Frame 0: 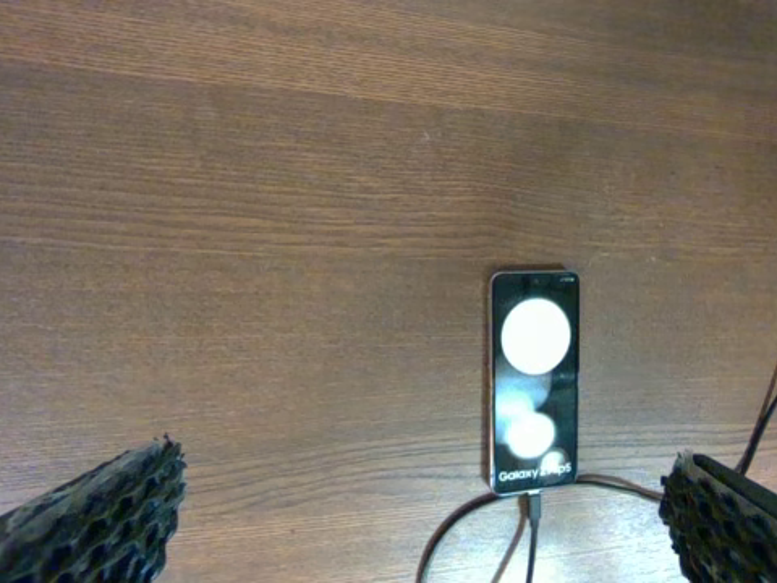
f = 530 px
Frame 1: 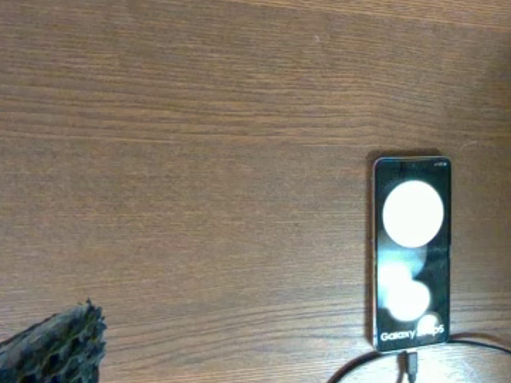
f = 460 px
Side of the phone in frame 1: right.
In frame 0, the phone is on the right.
